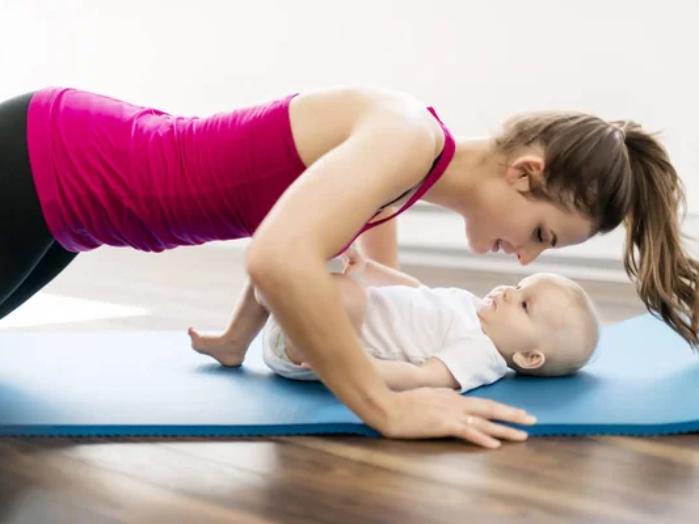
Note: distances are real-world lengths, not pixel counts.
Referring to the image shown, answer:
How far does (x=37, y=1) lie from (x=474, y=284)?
2.85m

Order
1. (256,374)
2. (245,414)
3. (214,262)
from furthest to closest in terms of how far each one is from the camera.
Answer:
(214,262), (256,374), (245,414)

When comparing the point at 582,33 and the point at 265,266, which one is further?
the point at 582,33

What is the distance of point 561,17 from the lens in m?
3.22

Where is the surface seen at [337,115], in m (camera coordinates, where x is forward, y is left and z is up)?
(1.49, 0.02, 0.24)

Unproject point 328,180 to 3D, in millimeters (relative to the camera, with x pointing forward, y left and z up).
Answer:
(1256, 29, 113)

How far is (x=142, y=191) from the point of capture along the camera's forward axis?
1570mm

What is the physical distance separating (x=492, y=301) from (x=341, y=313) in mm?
597

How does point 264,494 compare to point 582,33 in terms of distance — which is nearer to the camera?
point 264,494

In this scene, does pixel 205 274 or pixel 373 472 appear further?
pixel 205 274

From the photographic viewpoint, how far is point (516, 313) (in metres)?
1.75

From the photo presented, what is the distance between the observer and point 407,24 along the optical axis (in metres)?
3.55

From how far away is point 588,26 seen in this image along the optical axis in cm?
318

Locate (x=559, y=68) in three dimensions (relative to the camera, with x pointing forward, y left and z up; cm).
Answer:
(325, -75, 69)

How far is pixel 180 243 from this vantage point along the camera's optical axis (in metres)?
1.67

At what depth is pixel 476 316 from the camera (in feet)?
5.88

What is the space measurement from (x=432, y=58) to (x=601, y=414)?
224 cm

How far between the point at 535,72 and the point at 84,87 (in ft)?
7.62

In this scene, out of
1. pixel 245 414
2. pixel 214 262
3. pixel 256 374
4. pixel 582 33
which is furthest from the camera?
pixel 214 262

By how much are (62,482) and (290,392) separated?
0.50 metres

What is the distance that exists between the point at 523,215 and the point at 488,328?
29 cm

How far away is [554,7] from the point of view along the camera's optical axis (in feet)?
10.6

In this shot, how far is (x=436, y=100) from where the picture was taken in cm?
352
